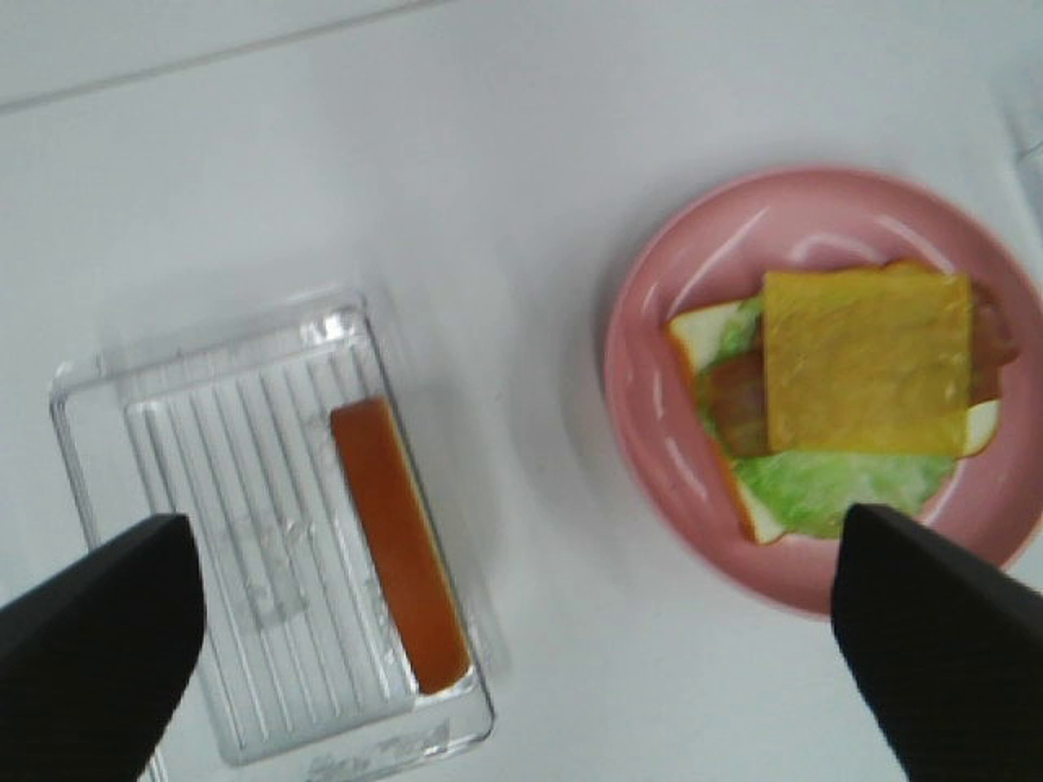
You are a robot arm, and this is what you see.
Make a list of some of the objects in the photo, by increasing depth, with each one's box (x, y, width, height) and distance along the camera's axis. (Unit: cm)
- brown bacon strip: [701, 283, 318, 175]; 35.1 cm
- green lettuce leaf: [712, 295, 243, 243]; 35.2 cm
- yellow cheese slice: [764, 269, 207, 187]; 35.2 cm
- clear plastic tray: [52, 297, 442, 485]; 36.1 cm
- white bread slice: [667, 300, 332, 244]; 36.2 cm
- pink plate: [605, 168, 438, 445]; 38.7 cm
- clear plastic tray: [1001, 59, 42, 223]; 41.4 cm

